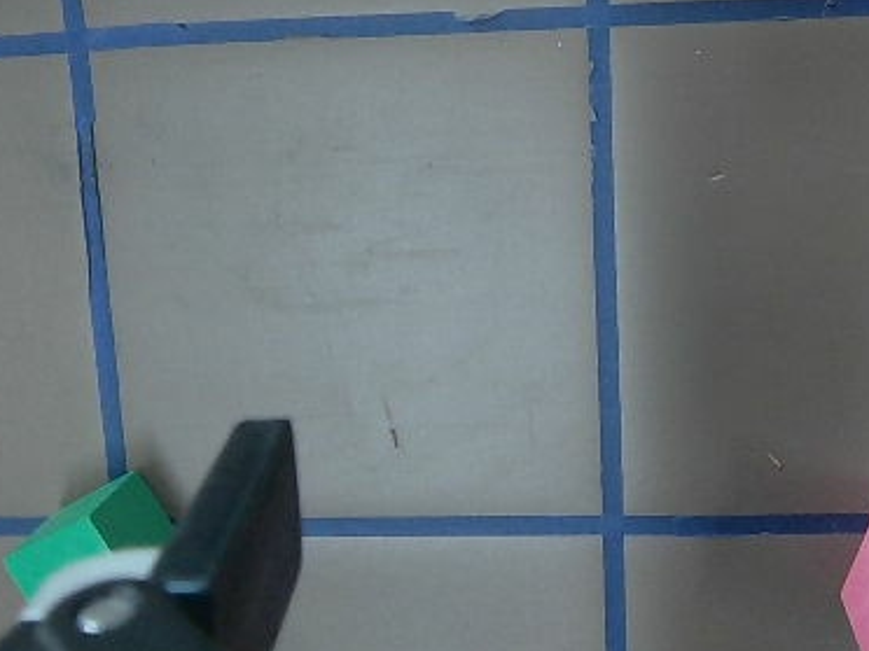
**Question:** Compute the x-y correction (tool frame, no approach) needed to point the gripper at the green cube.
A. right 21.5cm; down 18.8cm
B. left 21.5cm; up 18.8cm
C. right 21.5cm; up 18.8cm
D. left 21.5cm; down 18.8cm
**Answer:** D.

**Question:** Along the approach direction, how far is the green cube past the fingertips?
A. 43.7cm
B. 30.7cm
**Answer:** B.

